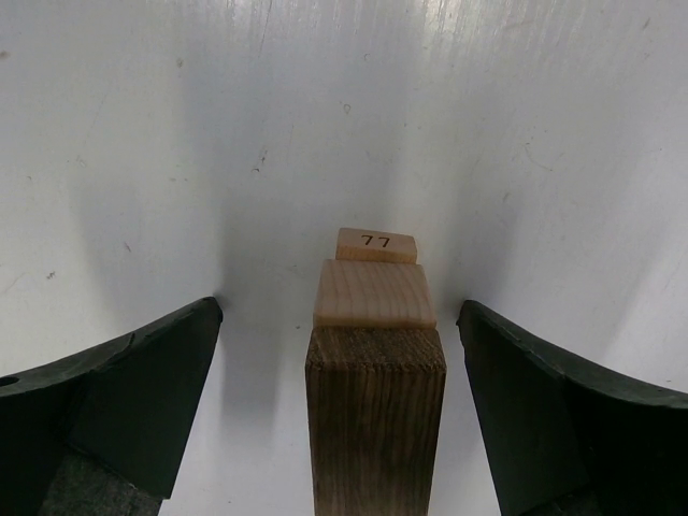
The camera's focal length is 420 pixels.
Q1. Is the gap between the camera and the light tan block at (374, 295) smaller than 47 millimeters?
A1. no

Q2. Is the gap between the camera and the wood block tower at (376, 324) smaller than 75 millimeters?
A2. no

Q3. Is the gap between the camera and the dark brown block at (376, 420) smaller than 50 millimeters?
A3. no

